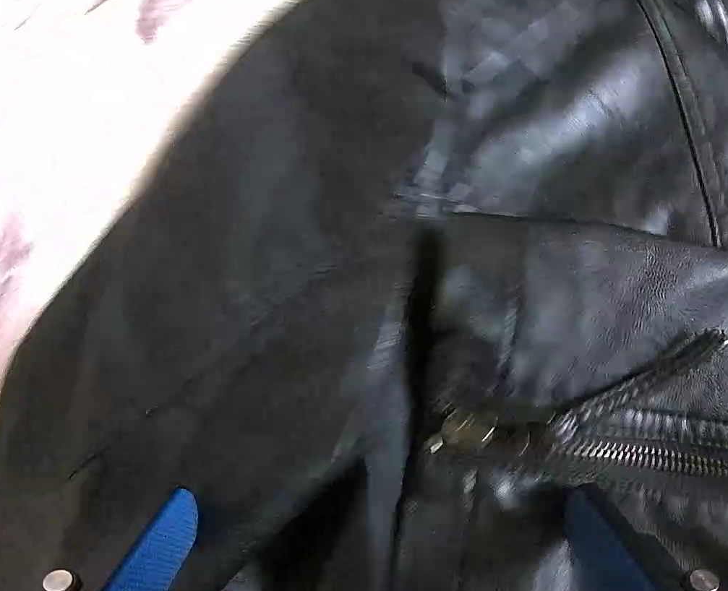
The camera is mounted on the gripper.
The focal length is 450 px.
**Question:** Tell me the distance from the viewpoint to the surface at column 469, row 556. (in mm) Number only.
**Answer:** 100

**Question:** Is the surface at column 504, row 586 located more distant from the camera compared to the surface at column 469, row 277?
**Answer:** no

**Question:** In terms of distance to the camera, which is greater: the surface at column 647, row 296 or the surface at column 550, row 174?
**Answer:** surface at column 550, row 174

**Question:** What's the camera's distance to the surface at column 384, row 381? (in mm) Number only.
**Answer:** 119

